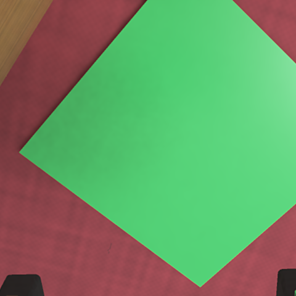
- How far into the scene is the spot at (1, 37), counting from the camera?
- I'd estimate 0.148 metres.
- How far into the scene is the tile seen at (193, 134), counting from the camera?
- I'd estimate 0.194 metres.
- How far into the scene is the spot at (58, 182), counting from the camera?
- I'd estimate 0.210 metres.
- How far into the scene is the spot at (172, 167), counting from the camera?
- I'd estimate 0.200 metres.
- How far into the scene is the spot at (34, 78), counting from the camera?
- I'd estimate 0.193 metres.
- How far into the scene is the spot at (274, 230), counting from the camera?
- I'd estimate 0.211 metres.
